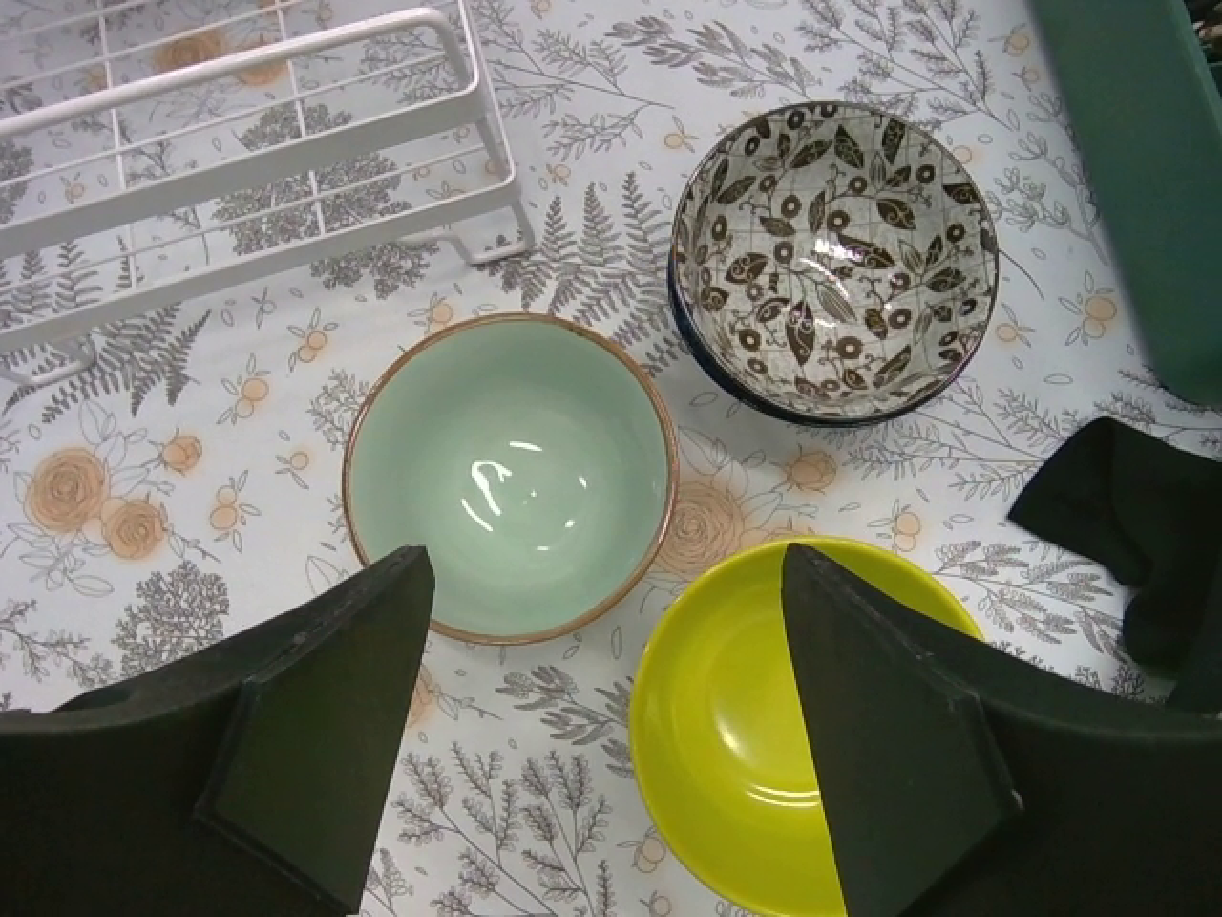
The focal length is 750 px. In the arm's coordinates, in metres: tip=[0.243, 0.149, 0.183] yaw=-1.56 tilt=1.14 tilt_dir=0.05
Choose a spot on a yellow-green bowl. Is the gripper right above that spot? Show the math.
Yellow-green bowl: pixel (715, 717)
Going straight down, the gripper lands at: (645, 620)
Offset right in the picture ~ 0.027 m
Offset up in the picture ~ -0.036 m
Picture right, in the arm's axes = (cos(yaw), sin(yaw)) = (cos(-1.56), sin(-1.56)) = (0.011, -1.000)
Picture up, in the arm's axes = (-sin(yaw), cos(yaw)) = (1.000, 0.011)
Move = offset right * picture right + offset up * picture up = 0.027 * (0.011, -1.000) + (-0.036) * (1.000, 0.011) = (-0.036, -0.027) m
Target = tip + move = (0.243, 0.149) + (-0.036, -0.027) = (0.207, 0.122) m
Distance to move = sqrt((-0.036)**2 + (-0.027)**2) = 0.045 m
Lined up (within 0.02 m)? 0.045 >= 0.02, so no
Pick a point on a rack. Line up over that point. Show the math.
Rack: pixel (312, 167)
Going straight down, the gripper lands at: (645, 620)
Offset right in the picture ~ -0.109 m
Offset up in the picture ~ 0.148 m
Picture right, in the arm's axes = (cos(yaw), sin(yaw)) = (cos(-1.56), sin(-1.56)) = (0.011, -1.000)
Picture up, in the arm's axes = (-sin(yaw), cos(yaw)) = (1.000, 0.011)
Move = offset right * picture right + offset up * picture up = -0.109 * (0.011, -1.000) + 0.148 * (1.000, 0.011) = (0.147, 0.111) m
Target = tip + move = (0.243, 0.149) + (0.147, 0.111) = (0.390, 0.260) m
Distance to move = sqrt(0.147**2 + 0.111**2) = 0.184 m
Lined up to begin with (within 0.02 m)? 0.184 >= 0.02, so no
